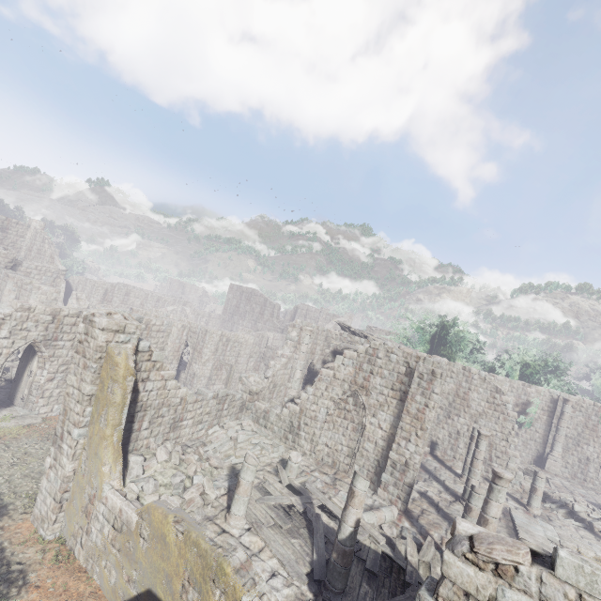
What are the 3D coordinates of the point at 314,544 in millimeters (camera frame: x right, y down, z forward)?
(441, 7894, 9734)

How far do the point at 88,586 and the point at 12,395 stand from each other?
1360 cm

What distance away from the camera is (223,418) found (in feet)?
55.4

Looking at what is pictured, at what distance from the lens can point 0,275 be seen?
1109 inches

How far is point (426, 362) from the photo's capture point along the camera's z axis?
14.6 m

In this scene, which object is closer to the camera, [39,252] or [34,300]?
[34,300]

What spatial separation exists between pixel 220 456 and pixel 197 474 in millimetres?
2243

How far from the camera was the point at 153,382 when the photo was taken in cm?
1231

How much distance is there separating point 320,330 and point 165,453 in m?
15.7

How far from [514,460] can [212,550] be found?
2149cm

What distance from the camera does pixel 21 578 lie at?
328 inches

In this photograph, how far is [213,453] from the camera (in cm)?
1412

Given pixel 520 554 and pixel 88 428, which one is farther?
pixel 88 428

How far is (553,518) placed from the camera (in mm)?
17016

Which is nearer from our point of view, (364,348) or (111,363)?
(111,363)

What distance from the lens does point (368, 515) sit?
1192 centimetres

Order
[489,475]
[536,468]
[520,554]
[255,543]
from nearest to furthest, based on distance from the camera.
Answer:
[520,554]
[255,543]
[489,475]
[536,468]

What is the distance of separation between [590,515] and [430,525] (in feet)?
40.7

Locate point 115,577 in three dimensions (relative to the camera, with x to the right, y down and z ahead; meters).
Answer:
(-5.14, 7.70, 8.37)

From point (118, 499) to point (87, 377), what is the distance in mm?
3861

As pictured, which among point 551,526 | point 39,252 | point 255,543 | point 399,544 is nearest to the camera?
point 255,543

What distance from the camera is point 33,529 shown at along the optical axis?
9953 mm

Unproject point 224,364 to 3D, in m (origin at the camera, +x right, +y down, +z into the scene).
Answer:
(-5.17, 4.40, 20.56)
